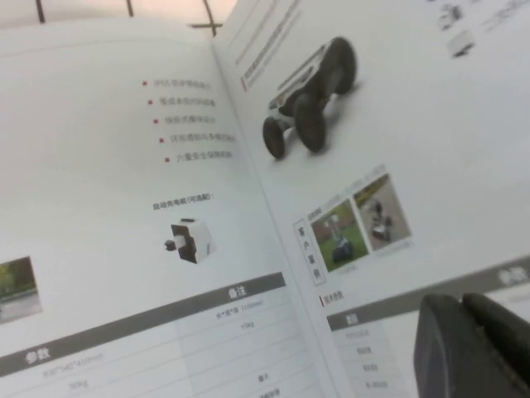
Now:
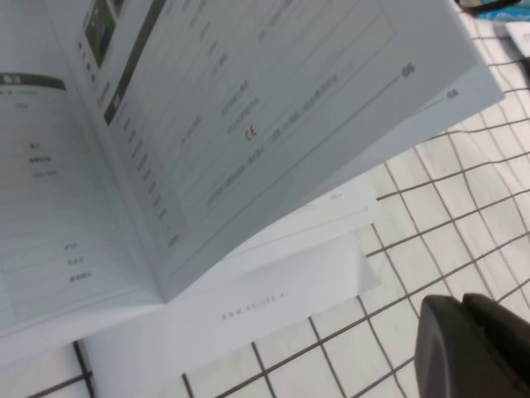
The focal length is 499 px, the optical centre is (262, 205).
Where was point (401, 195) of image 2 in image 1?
out of view
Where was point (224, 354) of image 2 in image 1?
out of view
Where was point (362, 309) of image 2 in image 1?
out of view
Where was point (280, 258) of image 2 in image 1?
out of view
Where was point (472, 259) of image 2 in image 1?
out of view
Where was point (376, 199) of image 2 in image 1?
out of view
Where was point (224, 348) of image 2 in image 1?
out of view
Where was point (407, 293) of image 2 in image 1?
out of view
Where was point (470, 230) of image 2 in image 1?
out of view
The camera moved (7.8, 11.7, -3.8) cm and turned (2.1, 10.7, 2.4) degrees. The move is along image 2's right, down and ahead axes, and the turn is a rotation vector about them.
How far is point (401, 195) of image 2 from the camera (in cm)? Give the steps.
Match in image 1: out of view, so can't triangulate
Depth ≈ 43.7 cm
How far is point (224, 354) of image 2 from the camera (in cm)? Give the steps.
Match in image 1: out of view, so can't triangulate
Depth ≈ 29.2 cm
